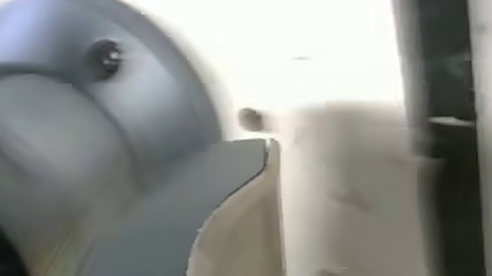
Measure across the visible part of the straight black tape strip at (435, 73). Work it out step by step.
True size ≈ 1.9 cm
Opposite edges: (403, 76), (472, 70)
Apparent size = √((472 − 403)² + (76 − 70)²) = 69 px
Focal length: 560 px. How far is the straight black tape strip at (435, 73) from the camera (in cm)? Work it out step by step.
Distance from the camera = focal length × true size / apparent size = 560 × 1.9 / 69 = 15.4 cm
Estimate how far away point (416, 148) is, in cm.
17.7
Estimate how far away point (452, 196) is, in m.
0.182
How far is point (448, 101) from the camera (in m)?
0.165
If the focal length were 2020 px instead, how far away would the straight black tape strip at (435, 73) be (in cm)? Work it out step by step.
Distance from the camera = focal length × true size / apparent size = 2020 × 1.9 / 69 = 55.6 cm
